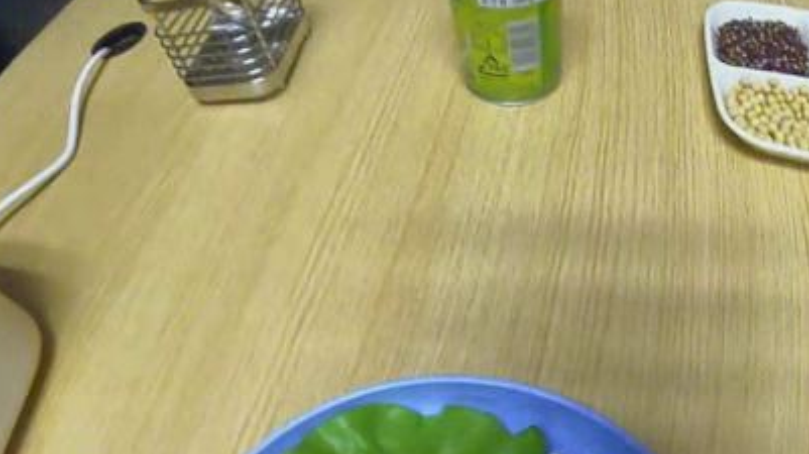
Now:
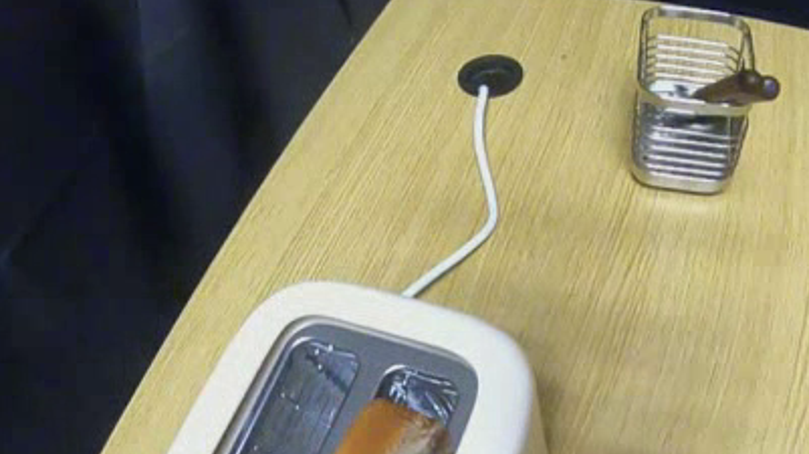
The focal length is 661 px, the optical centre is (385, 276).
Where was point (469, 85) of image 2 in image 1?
[96, 52]
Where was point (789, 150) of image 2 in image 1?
[366, 48]
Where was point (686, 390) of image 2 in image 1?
[186, 286]
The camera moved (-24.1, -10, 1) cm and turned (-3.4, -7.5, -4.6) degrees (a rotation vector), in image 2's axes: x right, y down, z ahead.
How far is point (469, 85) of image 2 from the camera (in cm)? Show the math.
Match in image 1: (96, 52)
Lens distortion: too large to triangulate
Estimated depth: about 53.5 cm
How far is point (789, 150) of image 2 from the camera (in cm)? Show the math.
Match in image 1: (366, 48)
Lens distortion: too large to triangulate
Estimated depth: about 41.9 cm
